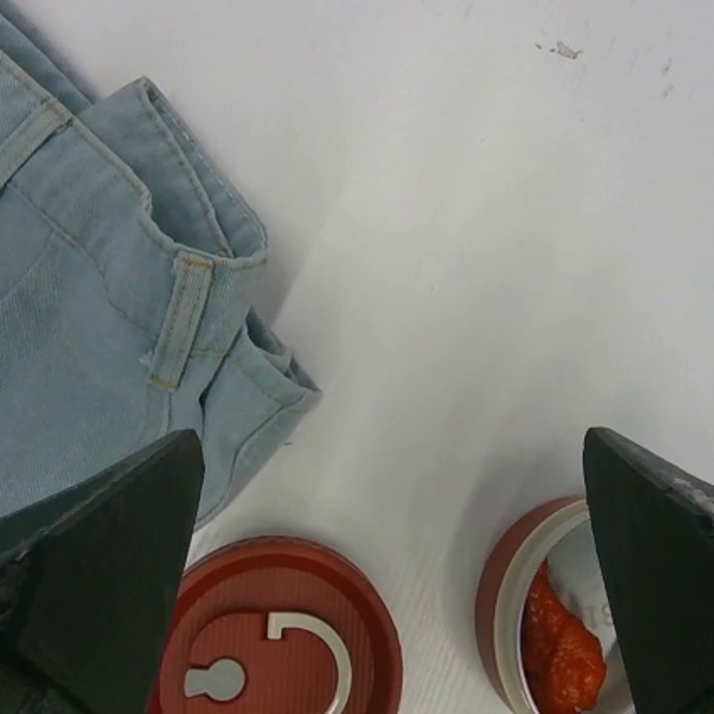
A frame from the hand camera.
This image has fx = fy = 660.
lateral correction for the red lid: Left.
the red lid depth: 276 millimeters.
